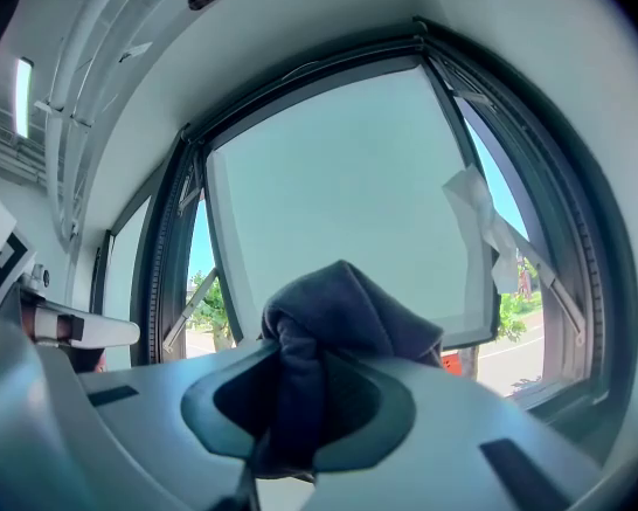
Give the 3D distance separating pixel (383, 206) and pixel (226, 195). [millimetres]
about 518 millimetres
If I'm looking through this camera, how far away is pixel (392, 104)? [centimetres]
about 37.7 centimetres
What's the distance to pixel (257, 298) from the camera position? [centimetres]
about 55.7 centimetres
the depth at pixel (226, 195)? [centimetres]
about 55.9 centimetres
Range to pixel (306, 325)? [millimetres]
about 90 millimetres
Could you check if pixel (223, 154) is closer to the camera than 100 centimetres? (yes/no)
yes
